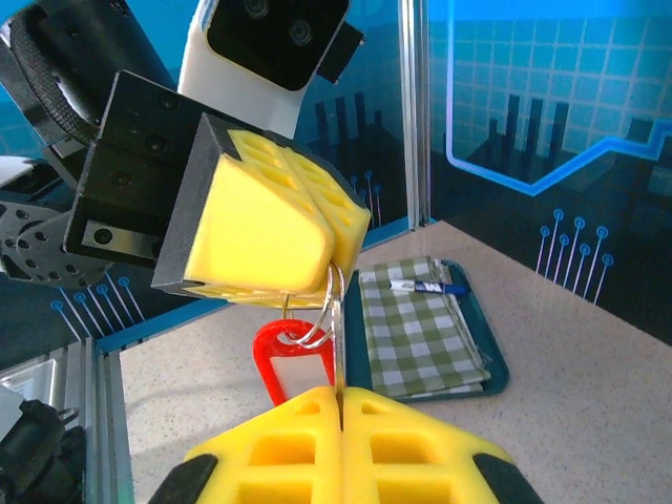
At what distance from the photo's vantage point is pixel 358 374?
0.583m

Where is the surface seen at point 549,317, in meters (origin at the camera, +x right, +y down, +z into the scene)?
(0.333, 0.097, 0.642)

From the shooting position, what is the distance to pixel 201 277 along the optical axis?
4.07 inches

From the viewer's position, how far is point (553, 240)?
2.248ft

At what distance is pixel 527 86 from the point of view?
631mm

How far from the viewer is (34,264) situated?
23.3cm

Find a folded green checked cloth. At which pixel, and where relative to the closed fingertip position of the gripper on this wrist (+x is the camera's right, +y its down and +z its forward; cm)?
(420,331), offset (12.8, 8.3, 55.0)

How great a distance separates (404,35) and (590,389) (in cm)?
67.0

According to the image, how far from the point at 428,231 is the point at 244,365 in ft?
1.614

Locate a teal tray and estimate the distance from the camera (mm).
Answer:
(496, 370), 560 mm

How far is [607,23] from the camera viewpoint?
505mm

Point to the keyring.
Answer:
(295, 363)

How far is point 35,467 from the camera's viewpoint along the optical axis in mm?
419

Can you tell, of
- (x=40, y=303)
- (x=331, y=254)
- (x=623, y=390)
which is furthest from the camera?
(x=40, y=303)

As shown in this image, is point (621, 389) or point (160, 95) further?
point (621, 389)

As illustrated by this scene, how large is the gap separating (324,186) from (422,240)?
30.26 inches

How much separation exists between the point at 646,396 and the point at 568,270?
226 millimetres

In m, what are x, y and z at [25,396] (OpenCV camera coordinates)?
(-0.493, 0.222, 0.643)

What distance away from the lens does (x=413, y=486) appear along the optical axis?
0.059m
